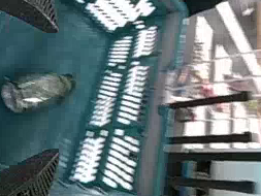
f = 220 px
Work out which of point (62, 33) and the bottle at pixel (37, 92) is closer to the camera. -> bottle at pixel (37, 92)
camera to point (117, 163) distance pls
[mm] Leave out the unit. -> 433
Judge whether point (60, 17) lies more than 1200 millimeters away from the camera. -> No
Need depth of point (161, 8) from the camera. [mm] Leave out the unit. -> 525
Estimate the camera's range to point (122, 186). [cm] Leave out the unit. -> 39.7
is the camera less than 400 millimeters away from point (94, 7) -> No
